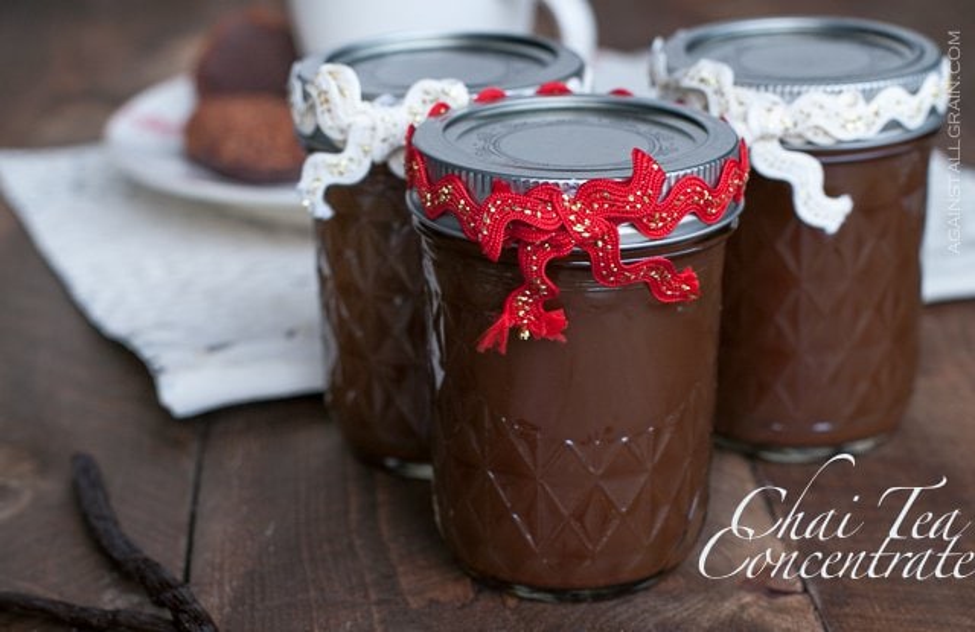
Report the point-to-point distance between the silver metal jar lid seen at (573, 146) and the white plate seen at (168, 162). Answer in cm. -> 27.6 cm
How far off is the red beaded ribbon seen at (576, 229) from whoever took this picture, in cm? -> 44.6 cm
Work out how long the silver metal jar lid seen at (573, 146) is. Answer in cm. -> 7.1 cm
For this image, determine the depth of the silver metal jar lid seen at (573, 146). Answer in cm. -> 47.5 cm
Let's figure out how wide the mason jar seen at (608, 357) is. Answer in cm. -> 6.2 cm
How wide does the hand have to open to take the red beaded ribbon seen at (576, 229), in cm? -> 6.5 cm
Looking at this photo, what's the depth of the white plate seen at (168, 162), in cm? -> 72.0 cm
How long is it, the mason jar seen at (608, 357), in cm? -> 11.1 cm
